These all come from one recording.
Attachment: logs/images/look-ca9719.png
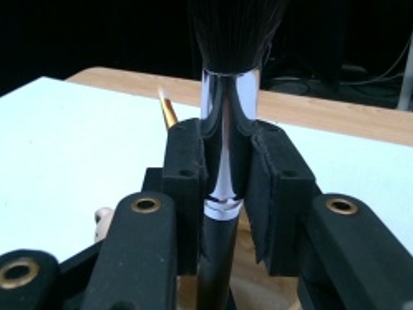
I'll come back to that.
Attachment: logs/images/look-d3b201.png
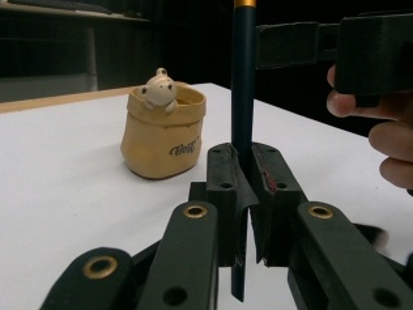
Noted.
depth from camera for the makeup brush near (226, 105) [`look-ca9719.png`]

0.086 m

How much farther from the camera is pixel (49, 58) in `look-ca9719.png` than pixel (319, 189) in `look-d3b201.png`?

0.878 m

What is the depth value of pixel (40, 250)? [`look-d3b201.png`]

0.195 m

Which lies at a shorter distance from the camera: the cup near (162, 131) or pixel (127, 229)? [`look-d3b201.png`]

pixel (127, 229)

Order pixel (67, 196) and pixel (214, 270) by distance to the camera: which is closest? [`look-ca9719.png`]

pixel (214, 270)

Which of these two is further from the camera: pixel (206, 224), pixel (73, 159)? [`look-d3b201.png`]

pixel (73, 159)

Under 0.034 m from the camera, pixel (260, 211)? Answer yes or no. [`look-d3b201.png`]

no

